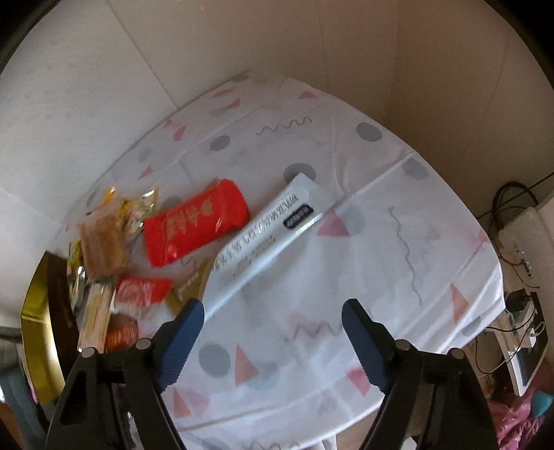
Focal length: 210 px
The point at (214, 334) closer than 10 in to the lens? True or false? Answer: True.
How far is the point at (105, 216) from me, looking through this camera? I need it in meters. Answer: Roughly 0.184 m.
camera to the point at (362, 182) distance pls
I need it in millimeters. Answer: Estimated at 188 mm.
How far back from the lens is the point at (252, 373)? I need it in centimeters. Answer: 14.4 cm.
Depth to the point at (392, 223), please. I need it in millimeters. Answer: Its depth is about 167 mm.
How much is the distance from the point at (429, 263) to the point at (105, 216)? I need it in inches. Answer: Straight line: 13.0 in.
